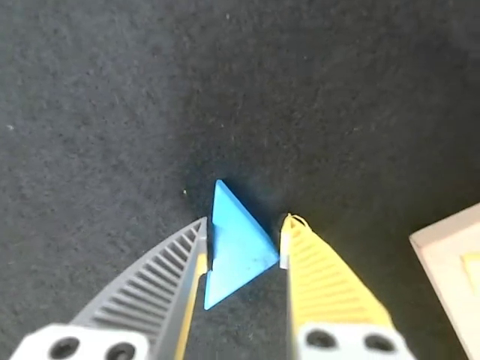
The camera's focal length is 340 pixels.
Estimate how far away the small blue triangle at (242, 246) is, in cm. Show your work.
Physical size ≈ 2.1 cm
Opposite edges: (213, 244), (277, 250)
Size in pixels = √((277 − 213)² + (250 − 244)²) = 64 px
Distance from the camera = focal length × physical size / size in pixels = 340 × 2.1 / 64 = 11.2 cm
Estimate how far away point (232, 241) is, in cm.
11.0
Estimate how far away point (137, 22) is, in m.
0.09
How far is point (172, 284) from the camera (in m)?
0.09
